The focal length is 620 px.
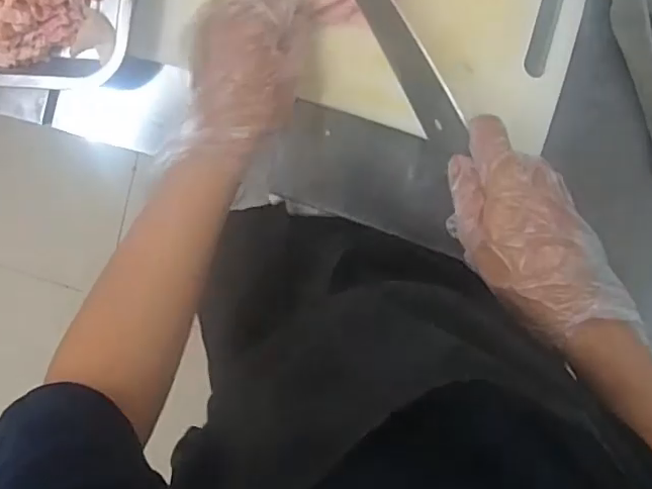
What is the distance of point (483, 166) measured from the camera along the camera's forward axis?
14.94 inches

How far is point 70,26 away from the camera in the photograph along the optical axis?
466 millimetres

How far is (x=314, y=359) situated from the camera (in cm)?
31.1

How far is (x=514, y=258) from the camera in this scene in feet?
1.17

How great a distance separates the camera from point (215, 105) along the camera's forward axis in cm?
41.5

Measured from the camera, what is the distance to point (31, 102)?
0.49 m

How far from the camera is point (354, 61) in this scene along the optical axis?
18.81 inches

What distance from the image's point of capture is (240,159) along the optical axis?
0.41 meters

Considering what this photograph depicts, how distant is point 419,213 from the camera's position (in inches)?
20.09
